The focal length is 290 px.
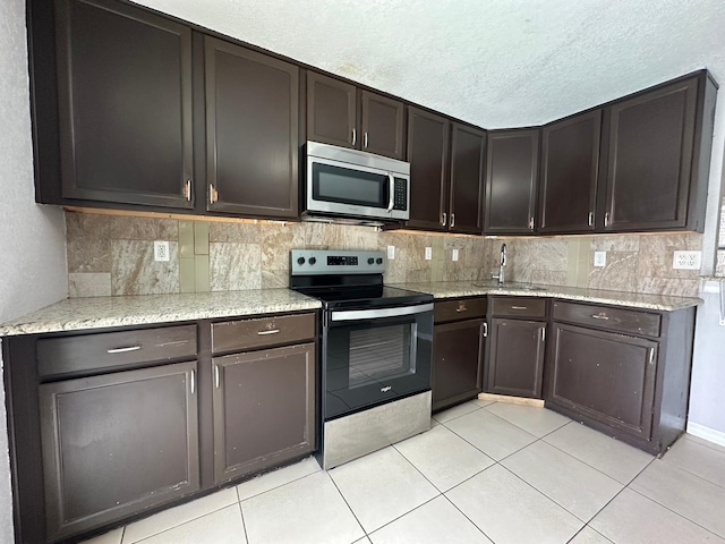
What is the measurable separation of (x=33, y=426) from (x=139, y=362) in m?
0.37

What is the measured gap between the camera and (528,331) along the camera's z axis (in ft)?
7.56

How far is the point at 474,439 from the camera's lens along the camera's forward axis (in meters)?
1.91

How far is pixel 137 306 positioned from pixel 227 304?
38 cm

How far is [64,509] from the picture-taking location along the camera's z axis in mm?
1139

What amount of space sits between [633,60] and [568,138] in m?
0.73

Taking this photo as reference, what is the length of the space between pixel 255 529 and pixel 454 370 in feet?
5.09

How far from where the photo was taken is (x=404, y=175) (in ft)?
6.80

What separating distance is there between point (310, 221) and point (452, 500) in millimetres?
1782

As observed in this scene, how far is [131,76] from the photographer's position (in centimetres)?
135

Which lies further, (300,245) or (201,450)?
(300,245)

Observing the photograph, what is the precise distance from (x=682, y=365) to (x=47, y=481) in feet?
11.2

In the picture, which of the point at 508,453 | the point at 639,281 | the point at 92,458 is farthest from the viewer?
the point at 639,281

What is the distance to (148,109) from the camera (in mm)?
1396

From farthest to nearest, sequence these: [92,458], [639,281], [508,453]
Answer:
[639,281], [508,453], [92,458]

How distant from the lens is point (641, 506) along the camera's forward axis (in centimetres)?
141

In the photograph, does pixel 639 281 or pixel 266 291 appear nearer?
pixel 266 291

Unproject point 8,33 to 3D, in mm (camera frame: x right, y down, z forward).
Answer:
(-1306, -880, 1077)

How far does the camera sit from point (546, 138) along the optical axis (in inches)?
97.9

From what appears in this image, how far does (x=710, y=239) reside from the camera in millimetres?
1936

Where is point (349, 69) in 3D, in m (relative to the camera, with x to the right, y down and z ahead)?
(-0.08, -1.24, 1.79)

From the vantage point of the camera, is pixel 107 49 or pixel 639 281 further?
pixel 639 281

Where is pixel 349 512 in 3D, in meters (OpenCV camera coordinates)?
(-0.06, 1.11, 1.35)
